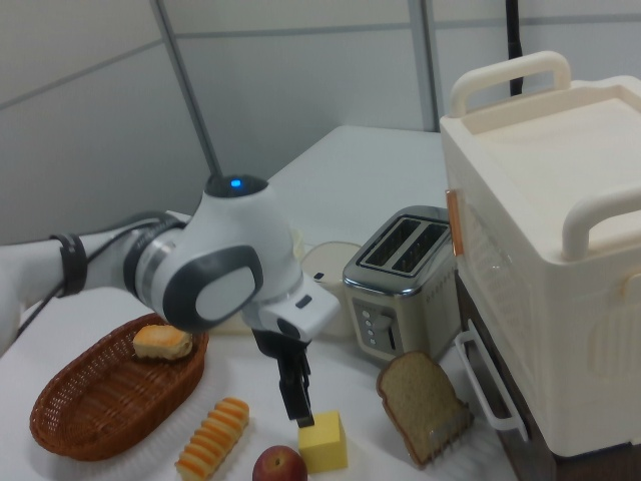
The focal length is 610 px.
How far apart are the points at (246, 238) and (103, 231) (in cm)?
17.0
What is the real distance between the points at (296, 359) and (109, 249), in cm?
26.3
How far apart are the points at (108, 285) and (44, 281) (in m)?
0.08
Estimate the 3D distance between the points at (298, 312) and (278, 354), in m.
0.09
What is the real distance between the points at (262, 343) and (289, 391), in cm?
6.7
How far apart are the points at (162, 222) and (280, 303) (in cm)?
16.1
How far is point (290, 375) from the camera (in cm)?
74.8
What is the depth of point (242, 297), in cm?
63.9
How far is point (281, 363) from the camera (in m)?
0.76
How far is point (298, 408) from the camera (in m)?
0.76
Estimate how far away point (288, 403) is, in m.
0.75
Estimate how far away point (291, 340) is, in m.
0.74
